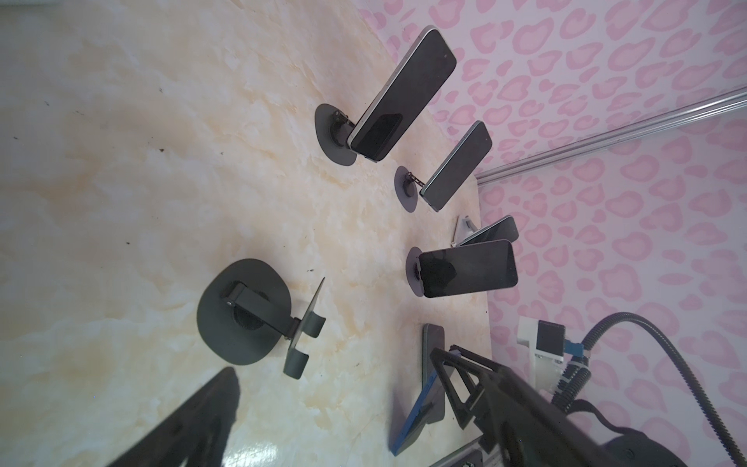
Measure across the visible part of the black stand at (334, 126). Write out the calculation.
Actual size: about 8.2 cm
Opposite edges: (333, 106), (337, 163)
Size in the image = sqrt((337 - 333)^2 + (163 - 106)^2) = 57 px
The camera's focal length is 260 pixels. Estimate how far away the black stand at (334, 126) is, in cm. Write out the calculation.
Depth = focal length * actual size / size in the image = 260 * 8.2 / 57 = 37.4 cm
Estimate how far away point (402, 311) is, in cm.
43.3
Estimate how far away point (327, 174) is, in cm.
35.0
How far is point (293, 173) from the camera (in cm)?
30.7
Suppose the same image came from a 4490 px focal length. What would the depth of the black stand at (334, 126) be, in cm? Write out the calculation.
Depth = focal length * actual size / size in the image = 4490 * 8.2 / 57 = 645.9 cm
